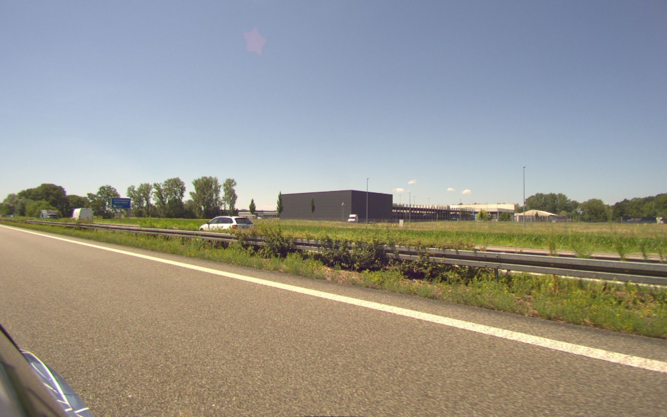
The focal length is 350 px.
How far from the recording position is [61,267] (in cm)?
983

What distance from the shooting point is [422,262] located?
7714 millimetres

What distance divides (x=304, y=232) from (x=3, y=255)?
1155 centimetres

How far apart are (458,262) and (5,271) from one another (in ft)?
37.4

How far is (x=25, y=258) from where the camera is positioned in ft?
38.8

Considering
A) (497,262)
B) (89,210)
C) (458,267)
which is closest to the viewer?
(497,262)

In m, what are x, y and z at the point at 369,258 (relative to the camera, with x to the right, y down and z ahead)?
(1.00, 1.22, 8.51)

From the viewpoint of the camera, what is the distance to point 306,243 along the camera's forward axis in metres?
10.1

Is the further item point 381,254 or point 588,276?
point 381,254

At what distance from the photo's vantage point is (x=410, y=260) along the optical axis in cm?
792

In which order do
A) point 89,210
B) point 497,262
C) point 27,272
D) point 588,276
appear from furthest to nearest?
point 89,210 → point 27,272 → point 497,262 → point 588,276

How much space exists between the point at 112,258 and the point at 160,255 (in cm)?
157

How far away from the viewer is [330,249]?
9465 mm

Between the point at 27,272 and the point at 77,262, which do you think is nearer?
the point at 27,272

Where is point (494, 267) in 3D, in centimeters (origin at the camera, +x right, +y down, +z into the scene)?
(319, 112, 667)

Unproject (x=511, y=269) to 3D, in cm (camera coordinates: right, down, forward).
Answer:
(342, 113, 648)

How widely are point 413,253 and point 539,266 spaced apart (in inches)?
98.7

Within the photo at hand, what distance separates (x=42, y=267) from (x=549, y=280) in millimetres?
12731

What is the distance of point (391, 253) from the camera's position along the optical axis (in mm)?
8229

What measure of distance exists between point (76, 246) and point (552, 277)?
18986mm

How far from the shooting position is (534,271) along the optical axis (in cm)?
620

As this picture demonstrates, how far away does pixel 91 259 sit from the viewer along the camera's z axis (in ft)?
37.5
